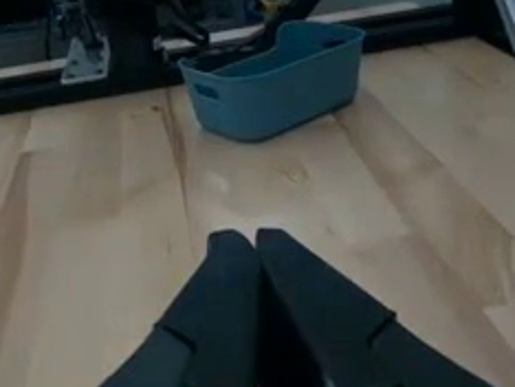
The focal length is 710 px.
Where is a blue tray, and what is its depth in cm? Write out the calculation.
Position in the image: (282, 86)
Endpoints: (194, 110), (362, 50)
Size in pixels = √((362 − 194)² + (110 − 50)²) = 178 px
Real size ≈ 15.6 cm
Depth = focal length × real size / size in pixels = 710 × 15.6 / 178 = 62.2 cm
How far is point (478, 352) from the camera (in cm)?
33.1
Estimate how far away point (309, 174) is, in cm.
52.4
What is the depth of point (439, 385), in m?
0.061
